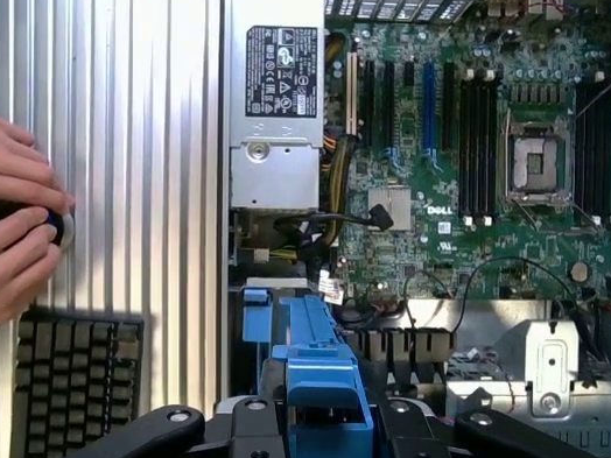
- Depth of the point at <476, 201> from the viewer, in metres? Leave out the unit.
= 0.490
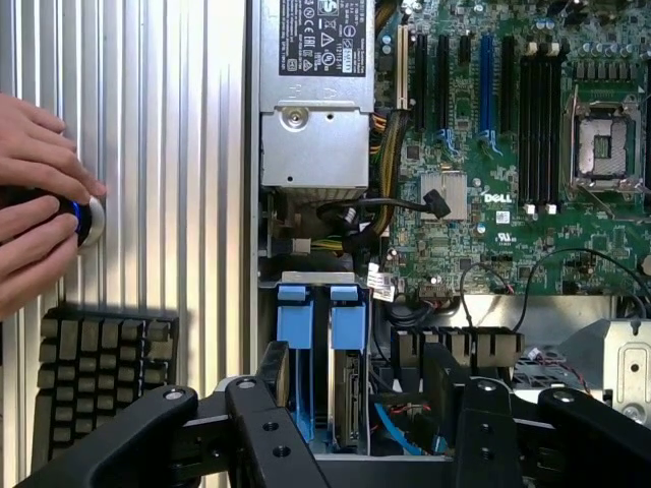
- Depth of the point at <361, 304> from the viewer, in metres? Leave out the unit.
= 0.250
